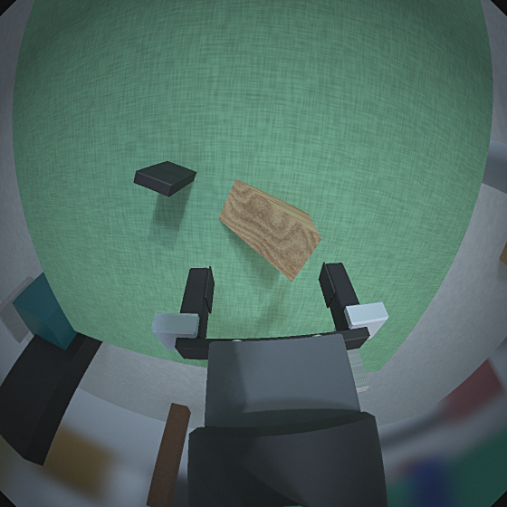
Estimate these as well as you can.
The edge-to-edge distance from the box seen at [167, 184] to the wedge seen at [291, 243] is 34 mm.
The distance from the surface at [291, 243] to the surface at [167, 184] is 97 mm.
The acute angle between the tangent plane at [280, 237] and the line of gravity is 54 degrees.
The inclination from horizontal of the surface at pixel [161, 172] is 90 degrees.
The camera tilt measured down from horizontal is 60 degrees.
